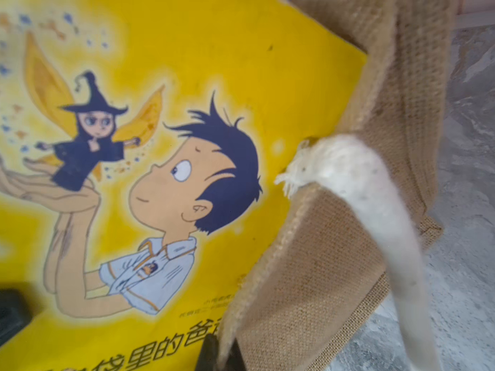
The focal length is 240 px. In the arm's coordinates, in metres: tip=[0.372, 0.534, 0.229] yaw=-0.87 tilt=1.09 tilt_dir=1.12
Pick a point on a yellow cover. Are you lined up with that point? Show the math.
Yellow cover: pixel (117, 211)
Going straight down, the gripper lands at: (349, 345)
Offset right in the picture ~ 0.003 m
Offset up in the picture ~ 0.033 m
Picture right, in the arm's axes = (cos(yaw), sin(yaw)) = (cos(-0.87), sin(-0.87)) = (0.645, -0.764)
Picture up, in the arm's axes = (-sin(yaw), cos(yaw)) = (0.764, 0.645)
Move = offset right * picture right + offset up * picture up = 0.003 * (0.645, -0.764) + 0.033 * (0.764, 0.645) = (0.027, 0.019) m
Goal = tip + move = (0.372, 0.534) + (0.027, 0.019) = (0.399, 0.553) m
Distance to move = sqrt(0.027**2 + 0.019**2) = 0.033 m
Lined up (within 0.02 m)? 0.033 >= 0.02, so no
